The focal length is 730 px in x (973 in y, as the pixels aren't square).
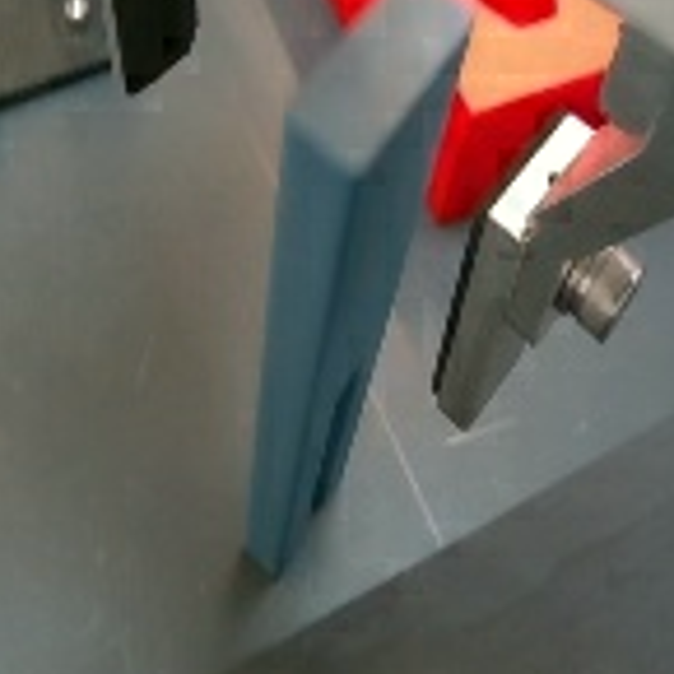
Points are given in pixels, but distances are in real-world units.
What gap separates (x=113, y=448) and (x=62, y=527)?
27 millimetres

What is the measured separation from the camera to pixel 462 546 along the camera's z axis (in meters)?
0.242

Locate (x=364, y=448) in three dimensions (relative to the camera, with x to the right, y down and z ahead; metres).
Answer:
(0.009, 0.030, 0.262)

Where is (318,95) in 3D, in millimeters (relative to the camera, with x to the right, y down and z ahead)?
(-3, -30, 121)

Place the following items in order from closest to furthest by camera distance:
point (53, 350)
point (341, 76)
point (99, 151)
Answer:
point (341, 76), point (53, 350), point (99, 151)

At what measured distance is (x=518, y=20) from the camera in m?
0.321

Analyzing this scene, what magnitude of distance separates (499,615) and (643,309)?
0.469ft

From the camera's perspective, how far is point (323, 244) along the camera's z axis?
12.9 centimetres

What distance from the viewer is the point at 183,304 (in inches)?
10.85

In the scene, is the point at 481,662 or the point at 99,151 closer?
the point at 481,662

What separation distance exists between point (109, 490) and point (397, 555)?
0.099m

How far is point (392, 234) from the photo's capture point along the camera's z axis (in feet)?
0.512

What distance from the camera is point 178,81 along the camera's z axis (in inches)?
12.73

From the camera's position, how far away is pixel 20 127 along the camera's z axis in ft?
0.983

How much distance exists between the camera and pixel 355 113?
0.120m

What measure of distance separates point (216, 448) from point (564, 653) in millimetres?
123

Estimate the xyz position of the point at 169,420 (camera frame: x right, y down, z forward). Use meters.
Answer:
(-0.060, 0.022, 0.255)

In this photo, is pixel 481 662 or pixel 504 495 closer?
pixel 481 662

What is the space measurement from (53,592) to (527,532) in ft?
0.500

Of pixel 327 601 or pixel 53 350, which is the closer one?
pixel 327 601

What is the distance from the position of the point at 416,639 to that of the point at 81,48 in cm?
23.7

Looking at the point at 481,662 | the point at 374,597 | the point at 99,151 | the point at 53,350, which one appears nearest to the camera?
the point at 481,662

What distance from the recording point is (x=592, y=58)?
0.944 feet
